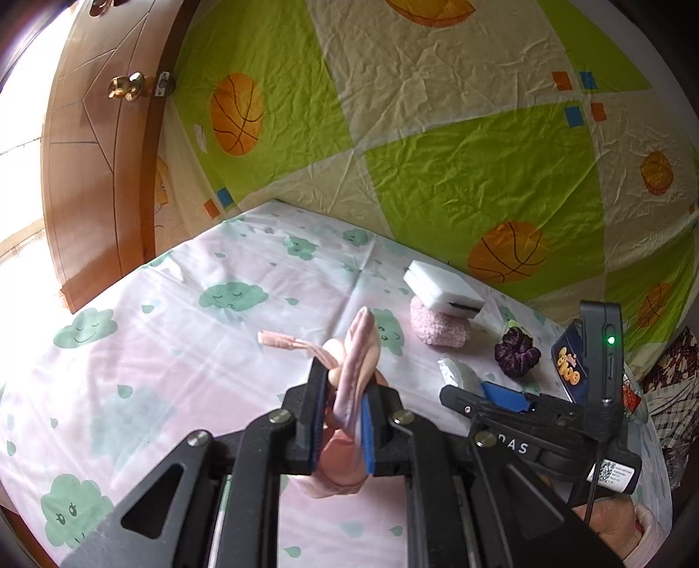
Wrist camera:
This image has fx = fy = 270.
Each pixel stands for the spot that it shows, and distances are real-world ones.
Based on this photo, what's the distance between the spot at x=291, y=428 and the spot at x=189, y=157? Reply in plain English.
Straight-line distance, the spot at x=291, y=428 to the spot at x=189, y=157: 61.5 cm.
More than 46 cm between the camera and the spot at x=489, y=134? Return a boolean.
False
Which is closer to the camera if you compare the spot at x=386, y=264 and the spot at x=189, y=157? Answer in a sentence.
Out of the spot at x=386, y=264 and the spot at x=189, y=157, closest to the camera is the spot at x=386, y=264.
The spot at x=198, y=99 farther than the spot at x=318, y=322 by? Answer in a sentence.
The depth gap between the spot at x=318, y=322 and the farther spot at x=198, y=99 is 12.7 cm.
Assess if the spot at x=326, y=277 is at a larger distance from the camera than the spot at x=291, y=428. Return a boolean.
True
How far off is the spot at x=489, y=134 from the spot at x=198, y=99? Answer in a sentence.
A string stretched from the spot at x=198, y=99 to the spot at x=489, y=134 would measure 54.8 cm.
